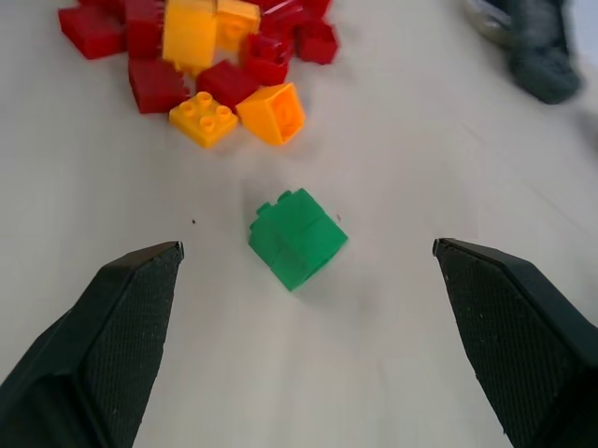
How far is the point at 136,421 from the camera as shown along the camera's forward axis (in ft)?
0.234

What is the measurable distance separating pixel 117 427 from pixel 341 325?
163 millimetres

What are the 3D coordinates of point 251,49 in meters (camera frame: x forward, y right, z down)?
(0.272, -0.031, -0.129)

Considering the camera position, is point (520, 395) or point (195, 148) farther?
point (195, 148)

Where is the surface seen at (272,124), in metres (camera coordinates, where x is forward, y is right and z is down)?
(0.248, -0.014, -0.067)

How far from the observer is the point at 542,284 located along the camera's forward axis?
0.225 feet

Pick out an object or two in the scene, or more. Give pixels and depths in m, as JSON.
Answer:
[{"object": "green block", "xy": [296, 239], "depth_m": 0.194}]

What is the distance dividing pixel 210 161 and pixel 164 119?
0.045 metres

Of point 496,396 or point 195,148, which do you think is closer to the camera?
point 496,396

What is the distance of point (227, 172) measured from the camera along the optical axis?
244 mm

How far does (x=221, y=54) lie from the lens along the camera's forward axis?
0.279 meters

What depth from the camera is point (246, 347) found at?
0.626 feet

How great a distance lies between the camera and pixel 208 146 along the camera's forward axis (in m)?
0.244

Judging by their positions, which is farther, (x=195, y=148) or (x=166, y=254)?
(x=195, y=148)

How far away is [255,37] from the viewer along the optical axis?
0.897 feet

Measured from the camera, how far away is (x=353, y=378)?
0.200 meters

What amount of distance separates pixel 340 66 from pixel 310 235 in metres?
0.212
